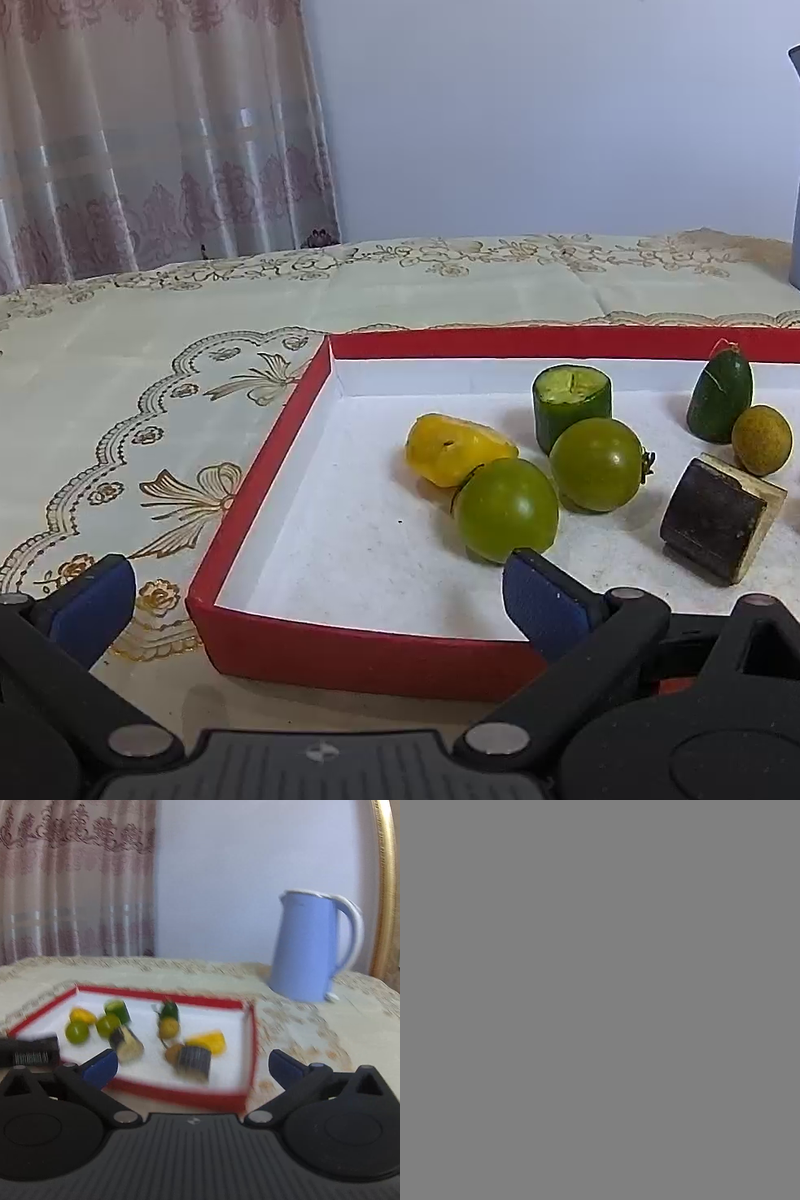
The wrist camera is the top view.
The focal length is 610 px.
> The tabletop at pixel x=0, y=396 vs the red tray at pixel x=245, y=566, which is nearer the lens?
the red tray
> Tell me the distance from the viewpoint to the spot at pixel x=218, y=381.
35.5 centimeters
> Let me know the depth of the spot at pixel x=781, y=132.
87.7 centimeters
> Depth of the spot at pixel x=461, y=61 from the viewer?
106.9 centimeters
> Work out whether the spot at pixel x=323, y=589 or the spot at pixel x=252, y=310 is the more distant one.
the spot at pixel x=252, y=310
> I'd like to know which is nearer the camera: the spot at pixel x=663, y=502 or the spot at pixel x=135, y=197.
the spot at pixel x=663, y=502
